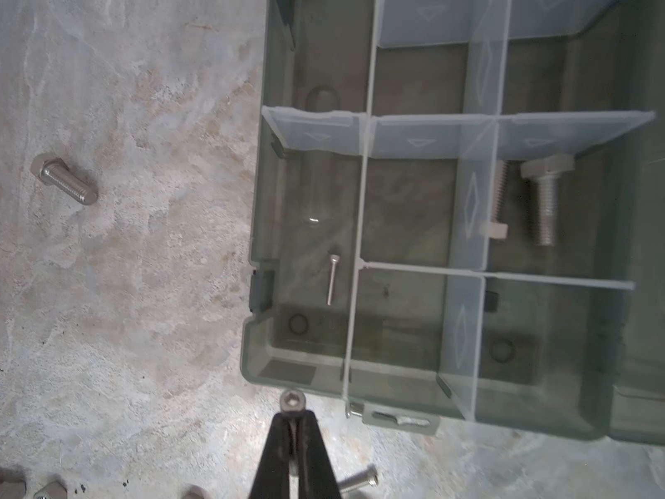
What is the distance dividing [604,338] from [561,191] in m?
0.089

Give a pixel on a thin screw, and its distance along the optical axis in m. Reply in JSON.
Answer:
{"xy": [291, 401], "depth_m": 0.091}

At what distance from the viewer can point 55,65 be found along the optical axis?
9.38 inches

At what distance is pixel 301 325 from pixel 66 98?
0.291 m

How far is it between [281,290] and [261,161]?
9.2 centimetres

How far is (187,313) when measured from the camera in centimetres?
22.1

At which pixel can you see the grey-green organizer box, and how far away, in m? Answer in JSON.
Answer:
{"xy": [255, 359], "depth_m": 0.176}

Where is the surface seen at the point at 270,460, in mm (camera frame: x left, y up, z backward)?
(15, -49, -65)

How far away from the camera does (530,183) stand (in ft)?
0.667

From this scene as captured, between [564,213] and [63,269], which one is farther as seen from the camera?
[63,269]

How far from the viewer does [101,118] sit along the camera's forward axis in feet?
0.765

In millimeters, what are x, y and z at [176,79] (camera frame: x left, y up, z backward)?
(134, 135, -230)

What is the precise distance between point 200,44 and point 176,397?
0.280 meters

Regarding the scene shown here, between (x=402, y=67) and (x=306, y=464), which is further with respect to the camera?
(x=402, y=67)

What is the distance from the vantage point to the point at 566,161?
0.619 ft

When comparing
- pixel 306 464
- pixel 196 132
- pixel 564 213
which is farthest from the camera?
pixel 196 132

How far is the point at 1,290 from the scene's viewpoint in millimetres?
233

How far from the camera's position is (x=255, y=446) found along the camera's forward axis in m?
0.214

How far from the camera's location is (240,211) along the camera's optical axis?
0.729ft
